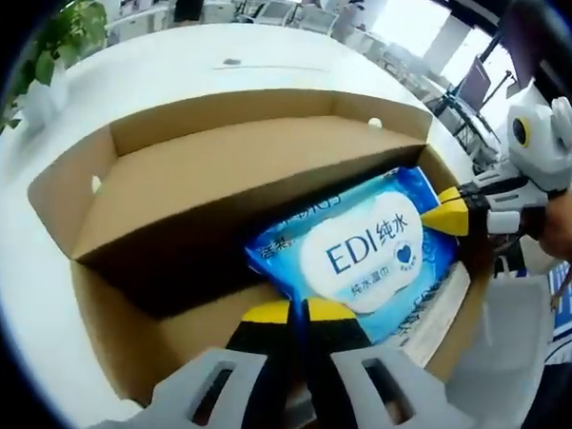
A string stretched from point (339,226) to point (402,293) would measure 2.9 inches.
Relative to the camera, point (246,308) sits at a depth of 5.5 inches.
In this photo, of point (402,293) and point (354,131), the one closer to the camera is point (402,293).
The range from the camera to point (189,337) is 4.6 inches.
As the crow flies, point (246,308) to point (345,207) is 4.1 inches.
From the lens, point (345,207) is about 5.2 inches away.
